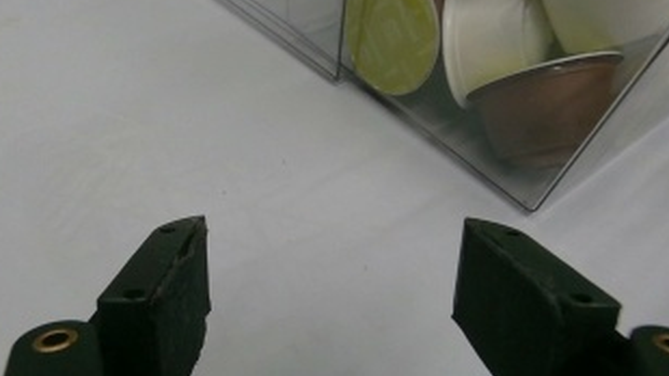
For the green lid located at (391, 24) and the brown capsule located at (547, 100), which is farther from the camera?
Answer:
The green lid
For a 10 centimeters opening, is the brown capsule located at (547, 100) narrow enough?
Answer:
Yes
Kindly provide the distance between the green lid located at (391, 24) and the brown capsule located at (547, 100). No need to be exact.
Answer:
8 centimeters
